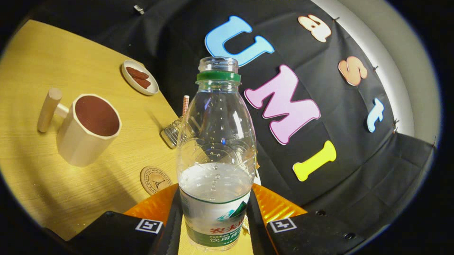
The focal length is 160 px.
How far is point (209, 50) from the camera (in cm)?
71.2
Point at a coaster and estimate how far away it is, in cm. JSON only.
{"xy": [156, 181], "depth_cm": 29.3}
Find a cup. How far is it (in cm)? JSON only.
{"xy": [93, 117], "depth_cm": 16.1}
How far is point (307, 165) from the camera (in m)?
0.70
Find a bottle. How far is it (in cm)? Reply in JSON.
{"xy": [217, 139], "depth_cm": 9.1}
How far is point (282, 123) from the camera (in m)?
0.69
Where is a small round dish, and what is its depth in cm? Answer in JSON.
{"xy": [148, 91], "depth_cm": 56.0}
